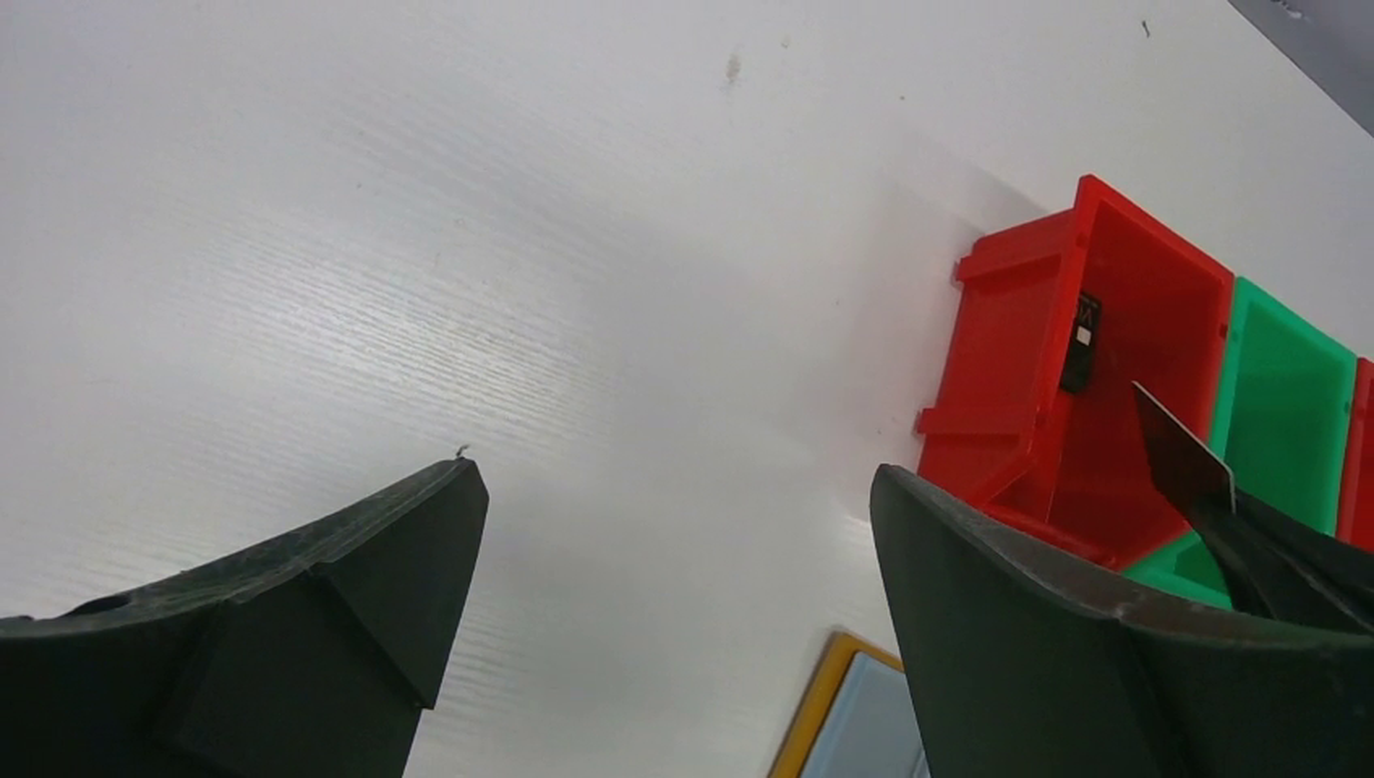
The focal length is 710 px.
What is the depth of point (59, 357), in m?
0.235
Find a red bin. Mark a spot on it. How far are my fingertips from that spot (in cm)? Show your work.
Where the fingertips would meet: pixel (674, 475), depth ≈ 14.9 cm
Red bin: pixel (1032, 453), depth ≈ 30.3 cm
Ahead = object depth − fingertip depth = 30.3 − 14.9 = 15.4 cm
Right of the fingertips ≈ 15.0 cm
Down from the fingertips ≈ 0.8 cm
Straight-line distance = √(ahead² + right² + down²) = √(15.4² + 15.0² + 0.8²) = 21.5 cm
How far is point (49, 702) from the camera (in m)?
0.052
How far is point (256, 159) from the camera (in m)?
0.261
